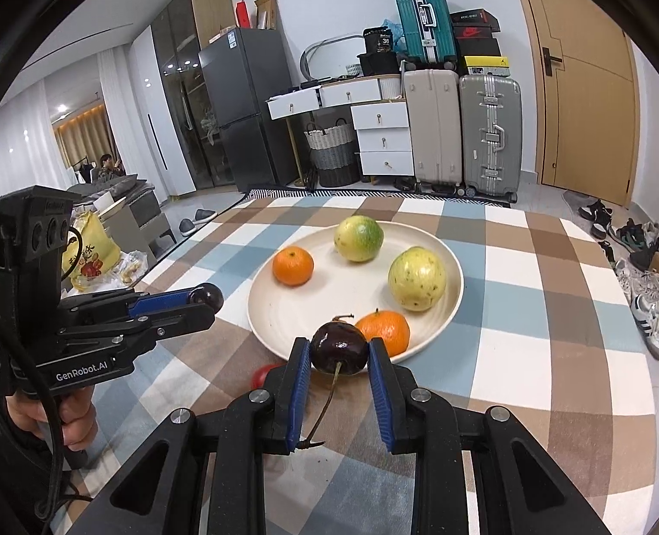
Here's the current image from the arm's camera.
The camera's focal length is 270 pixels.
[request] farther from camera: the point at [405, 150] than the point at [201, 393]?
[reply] yes
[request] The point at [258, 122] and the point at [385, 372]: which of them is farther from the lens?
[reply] the point at [258, 122]
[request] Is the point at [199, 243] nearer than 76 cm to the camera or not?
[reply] yes
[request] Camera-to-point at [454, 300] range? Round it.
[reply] 19 cm
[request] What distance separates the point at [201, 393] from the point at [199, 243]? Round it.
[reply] 32 cm
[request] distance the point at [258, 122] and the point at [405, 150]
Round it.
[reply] 107 cm
